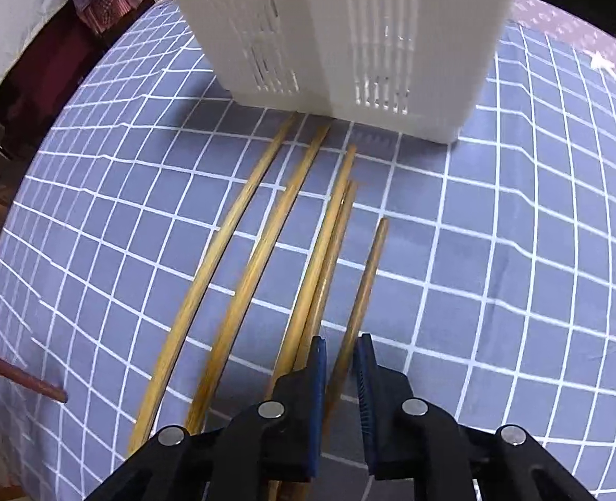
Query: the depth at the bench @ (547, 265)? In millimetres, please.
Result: 120 millimetres
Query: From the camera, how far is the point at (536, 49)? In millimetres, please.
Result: 163 millimetres
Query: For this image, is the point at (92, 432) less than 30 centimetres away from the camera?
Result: yes
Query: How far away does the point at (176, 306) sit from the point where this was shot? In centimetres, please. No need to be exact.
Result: 15 centimetres
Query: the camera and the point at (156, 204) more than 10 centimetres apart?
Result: yes
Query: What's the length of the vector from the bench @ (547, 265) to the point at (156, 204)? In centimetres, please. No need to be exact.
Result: 21 centimetres
